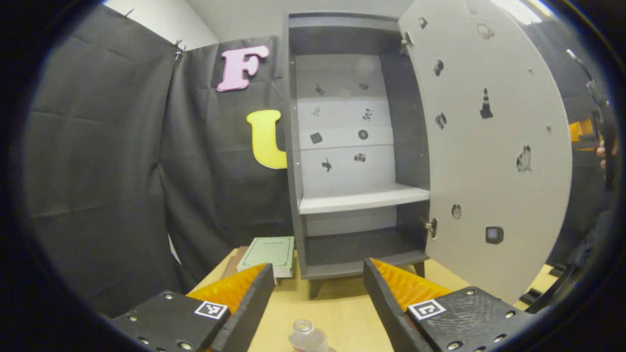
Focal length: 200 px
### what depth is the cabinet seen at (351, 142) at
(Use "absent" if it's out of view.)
75.6 centimetres

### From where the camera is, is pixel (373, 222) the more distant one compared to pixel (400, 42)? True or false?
true

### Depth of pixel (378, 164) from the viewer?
76.2 centimetres

